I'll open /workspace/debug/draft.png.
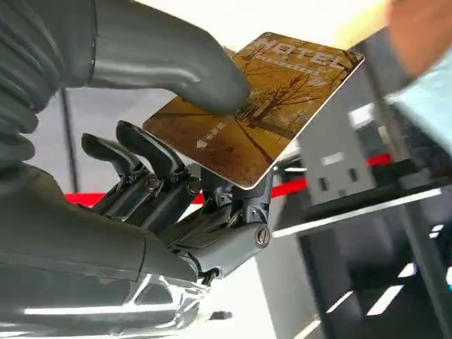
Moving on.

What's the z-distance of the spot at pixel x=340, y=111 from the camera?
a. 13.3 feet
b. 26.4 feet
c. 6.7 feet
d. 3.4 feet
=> d. 3.4 feet
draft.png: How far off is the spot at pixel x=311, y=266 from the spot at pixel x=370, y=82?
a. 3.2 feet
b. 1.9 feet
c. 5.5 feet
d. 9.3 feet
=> d. 9.3 feet
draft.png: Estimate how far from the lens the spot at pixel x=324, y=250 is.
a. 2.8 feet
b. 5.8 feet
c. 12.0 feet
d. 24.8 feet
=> c. 12.0 feet
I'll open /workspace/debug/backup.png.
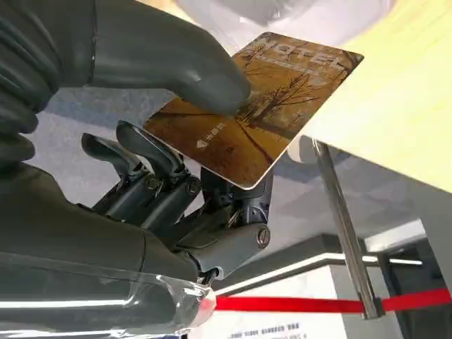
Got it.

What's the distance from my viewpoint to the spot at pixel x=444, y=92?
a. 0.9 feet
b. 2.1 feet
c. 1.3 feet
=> a. 0.9 feet
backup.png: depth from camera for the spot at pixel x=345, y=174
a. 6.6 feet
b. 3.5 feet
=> a. 6.6 feet
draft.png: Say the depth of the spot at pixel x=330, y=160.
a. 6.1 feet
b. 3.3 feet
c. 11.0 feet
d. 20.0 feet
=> b. 3.3 feet
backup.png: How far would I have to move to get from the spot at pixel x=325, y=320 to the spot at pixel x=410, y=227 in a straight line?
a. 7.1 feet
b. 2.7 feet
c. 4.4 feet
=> c. 4.4 feet
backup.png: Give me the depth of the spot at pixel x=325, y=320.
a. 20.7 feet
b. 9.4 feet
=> b. 9.4 feet
